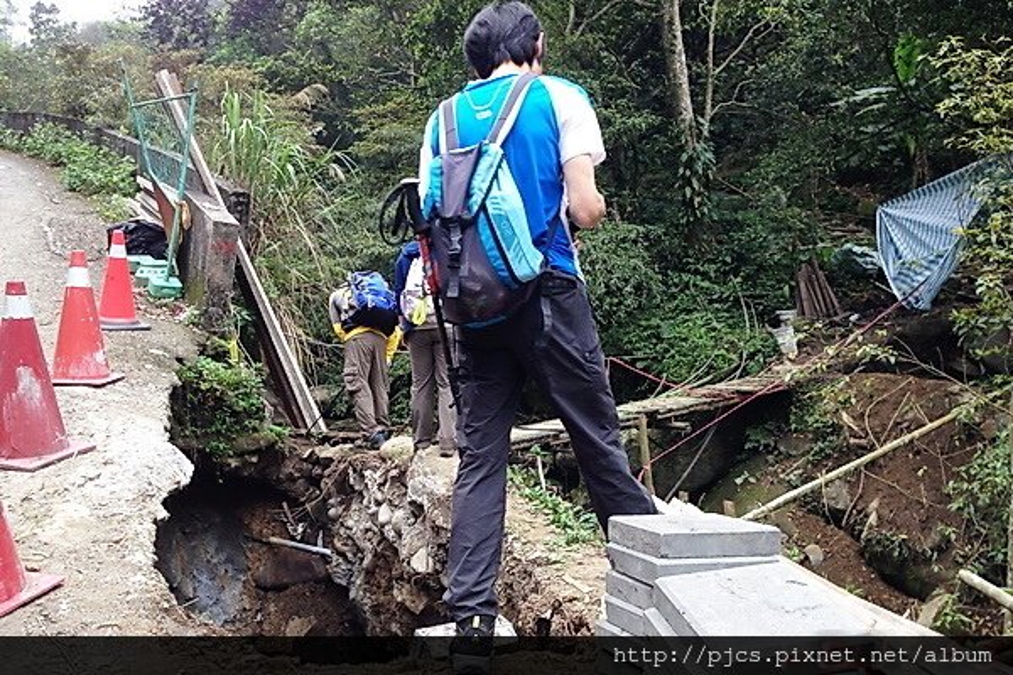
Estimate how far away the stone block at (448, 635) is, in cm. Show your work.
Endpoints: (415, 646), (516, 632)
Physical span: about 32.9 cm
Span in pixels = sqrt((516 - 415)^2 + (646 - 632)^2) = 102 px
Focal length: about 980 px
Depth = focal length * physical span / span in pixels = 980 * 32.9 / 102 = 316.1 cm
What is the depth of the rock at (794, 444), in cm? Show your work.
Endpoints: (776, 443), (811, 446)
Physical span: about 36.3 cm
Span in pixels = sqrt((811 - 776)^2 + (446 - 443)^2) = 35 px
Depth = focal length * physical span / span in pixels = 980 * 36.3 / 35 = 1016.4 cm
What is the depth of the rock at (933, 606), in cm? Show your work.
Endpoints: (943, 590), (921, 625)
Physical span: about 28.5 cm
Span in pixels = sqrt((943 - 921)^2 + (625 - 590)^2) = 41 px
Depth = focal length * physical span / span in pixels = 980 * 28.5 / 41 = 681.2 cm
